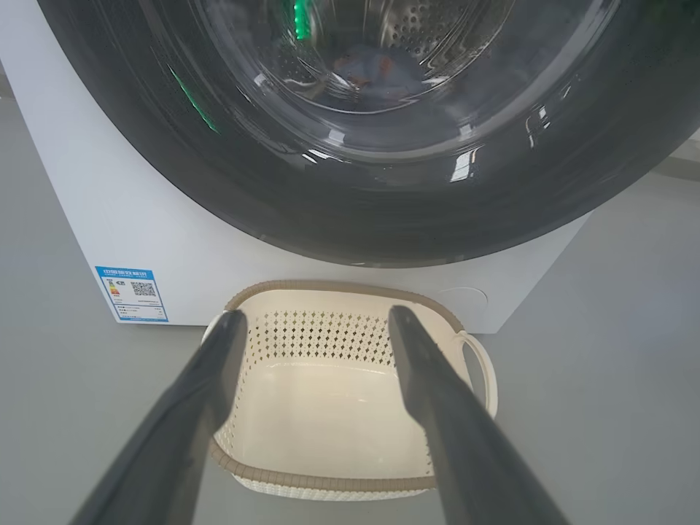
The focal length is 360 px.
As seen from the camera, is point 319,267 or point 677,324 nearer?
point 319,267

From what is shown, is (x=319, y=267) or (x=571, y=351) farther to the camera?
(x=571, y=351)

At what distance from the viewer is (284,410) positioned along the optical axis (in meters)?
0.464

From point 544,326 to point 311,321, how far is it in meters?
0.433

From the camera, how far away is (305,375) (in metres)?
0.504

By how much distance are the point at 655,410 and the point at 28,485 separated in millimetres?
835

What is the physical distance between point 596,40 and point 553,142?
0.264 ft

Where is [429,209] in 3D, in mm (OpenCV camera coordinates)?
(75, -50, 346)

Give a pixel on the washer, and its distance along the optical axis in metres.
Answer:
(102, 219), 0.360 metres

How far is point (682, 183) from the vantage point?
125.9 cm

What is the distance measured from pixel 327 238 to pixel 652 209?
1197mm

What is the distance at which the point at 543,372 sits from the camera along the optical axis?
0.573 metres

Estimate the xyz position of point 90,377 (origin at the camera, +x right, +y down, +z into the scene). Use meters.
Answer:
(-0.338, 0.151, 0.441)

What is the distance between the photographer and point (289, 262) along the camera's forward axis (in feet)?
1.409

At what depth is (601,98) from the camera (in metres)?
0.289

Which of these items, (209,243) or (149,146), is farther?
(209,243)

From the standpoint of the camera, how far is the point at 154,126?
26.9 cm

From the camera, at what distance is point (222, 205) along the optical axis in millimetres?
325
